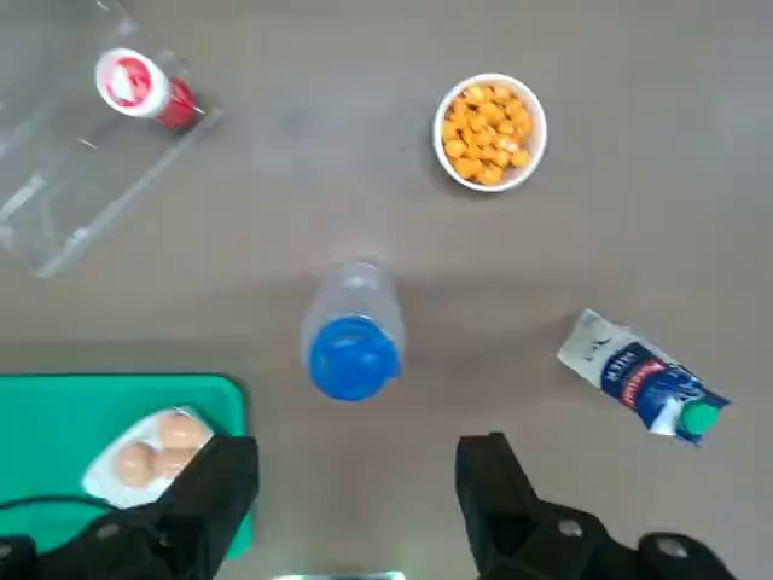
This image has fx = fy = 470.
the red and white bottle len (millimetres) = 102
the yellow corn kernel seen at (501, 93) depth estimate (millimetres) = 481
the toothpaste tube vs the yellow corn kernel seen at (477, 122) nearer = toothpaste tube
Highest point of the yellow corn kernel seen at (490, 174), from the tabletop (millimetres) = 56
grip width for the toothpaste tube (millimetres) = 68
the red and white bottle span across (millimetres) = 50
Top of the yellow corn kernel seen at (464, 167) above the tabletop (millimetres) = 62
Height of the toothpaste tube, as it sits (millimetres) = 199
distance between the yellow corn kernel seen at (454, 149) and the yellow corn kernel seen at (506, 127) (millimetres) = 61
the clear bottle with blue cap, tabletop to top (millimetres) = 251
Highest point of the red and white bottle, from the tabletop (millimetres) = 112
